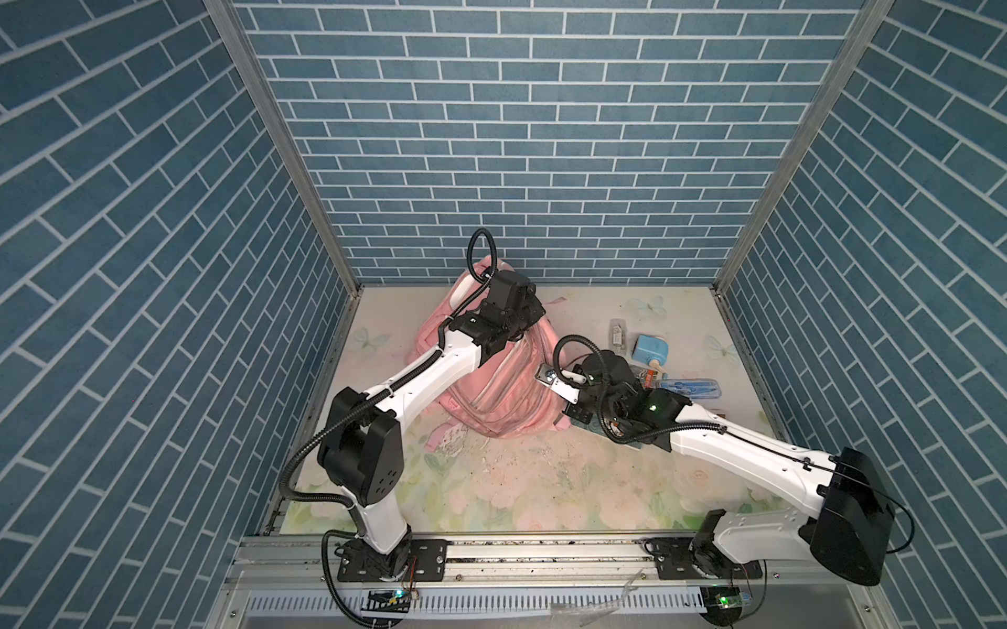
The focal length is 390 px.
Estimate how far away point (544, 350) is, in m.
0.814
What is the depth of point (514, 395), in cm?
86.0
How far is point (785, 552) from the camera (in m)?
0.531
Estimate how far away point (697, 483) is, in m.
0.858
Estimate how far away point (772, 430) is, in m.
0.944
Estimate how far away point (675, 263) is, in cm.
121.7
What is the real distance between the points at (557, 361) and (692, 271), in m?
0.822
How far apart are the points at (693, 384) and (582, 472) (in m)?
0.376
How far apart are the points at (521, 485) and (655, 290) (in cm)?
74.8
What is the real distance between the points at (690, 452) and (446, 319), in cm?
42.7
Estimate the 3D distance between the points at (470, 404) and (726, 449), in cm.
56.2
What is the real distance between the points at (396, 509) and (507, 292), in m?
0.389
